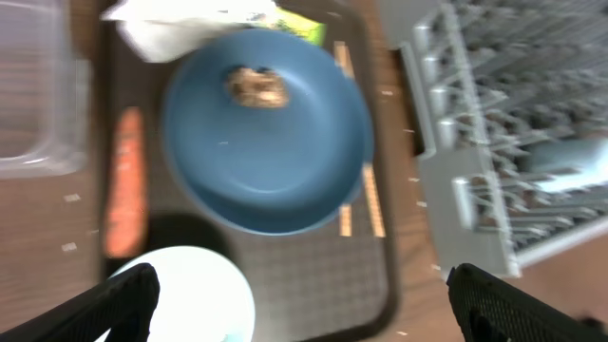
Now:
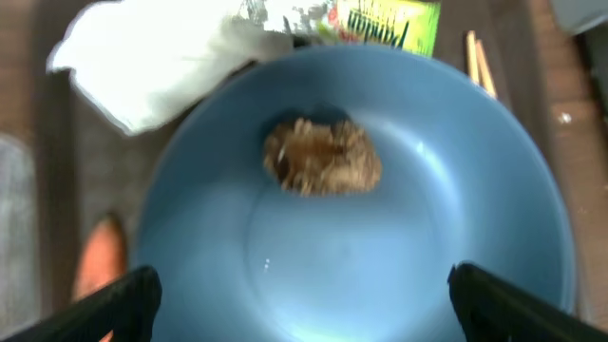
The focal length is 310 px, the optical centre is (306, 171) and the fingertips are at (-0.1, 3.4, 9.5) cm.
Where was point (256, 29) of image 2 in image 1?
[224, 20]
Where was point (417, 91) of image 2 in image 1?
[307, 60]
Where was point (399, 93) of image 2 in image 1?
[298, 61]
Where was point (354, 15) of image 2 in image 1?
[281, 21]
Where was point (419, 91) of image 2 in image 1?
[308, 60]
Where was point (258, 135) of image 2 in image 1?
[223, 72]
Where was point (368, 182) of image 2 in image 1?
[281, 100]
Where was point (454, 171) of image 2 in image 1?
[323, 103]
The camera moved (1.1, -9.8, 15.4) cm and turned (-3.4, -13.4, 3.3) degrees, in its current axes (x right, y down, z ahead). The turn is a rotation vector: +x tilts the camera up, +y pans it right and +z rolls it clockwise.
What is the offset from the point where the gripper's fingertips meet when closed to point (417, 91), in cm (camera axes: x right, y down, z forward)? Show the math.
Match in image 1: (307, 60)
Lens distortion: small
Corrected for the turn = (307, 60) rotated by (3.4, 13.4, -3.3) degrees = (374, 33)
Parallax in y = 33 - 91 = -58 px
Pixels from centre = 33 - 171 = -138 px
Depth = (focal length * move down - pixels from centre * move ahead) / parallax = (310 * (-9.8) - (-138) * 15.4) / (-58) = (-3038 - (-2125.2)) / (-58) = -912.8 / (-58) = 15.7 cm
Right of the camera = (x - centre x) * depth / focal length = (417 - 306) * 15.7 / 310 = 5.6 cm
Down from the camera = (y - centre y) * depth / focal length = (91 - 171) * 15.7 / 310 = -4.1 cm
Offset = (right, down, depth) - fingertips = (5.6, -4.1, 15.7) - (-0.1, 3.4, 9.5) = (5.7, -7.5, 6.2) cm
Between the fingers? no
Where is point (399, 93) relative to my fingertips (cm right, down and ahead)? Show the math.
Match in image 1: (298, 61)
Lens distortion: small
Corrected for the turn = (298, 61) rotated by (3.4, 13.4, -3.3) degrees = (365, 36)
Parallax in y = 36 - 93 = -57 px
Pixels from centre = 36 - 171 = -135 px
Depth = (focal length * move down - pixels from centre * move ahead) / parallax = (310 * (-9.8) - (-135) * 15.4) / (-57) = (-3038 - (-2079)) / (-57) = -959 / (-57) = 16.8 cm
Right of the camera = (x - centre x) * depth / focal length = (399 - 306) * 16.8 / 310 = 5.0 cm
Down from the camera = (y - centre y) * depth / focal length = (93 - 171) * 16.8 / 310 = -4.2 cm
Offset = (right, down, depth) - fingertips = (5.0, -4.2, 16.8) - (-0.1, 3.4, 9.5) = (5.1, -7.6, 7.3) cm
Between the fingers? no
